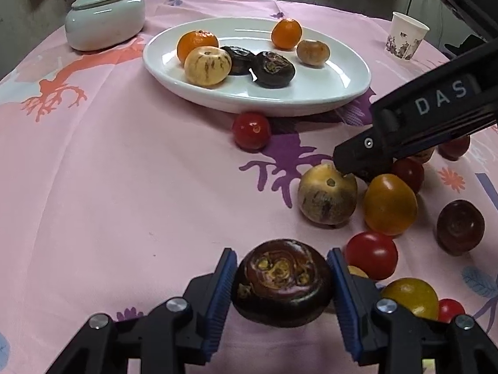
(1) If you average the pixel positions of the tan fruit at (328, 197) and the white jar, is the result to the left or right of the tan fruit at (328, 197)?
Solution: left
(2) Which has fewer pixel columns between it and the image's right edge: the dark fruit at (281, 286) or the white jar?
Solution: the dark fruit
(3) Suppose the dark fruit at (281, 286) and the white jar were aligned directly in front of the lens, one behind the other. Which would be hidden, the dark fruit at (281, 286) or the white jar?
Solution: the white jar
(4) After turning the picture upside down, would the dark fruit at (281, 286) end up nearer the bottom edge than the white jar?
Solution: no
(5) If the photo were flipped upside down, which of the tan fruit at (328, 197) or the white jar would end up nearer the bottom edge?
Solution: the white jar
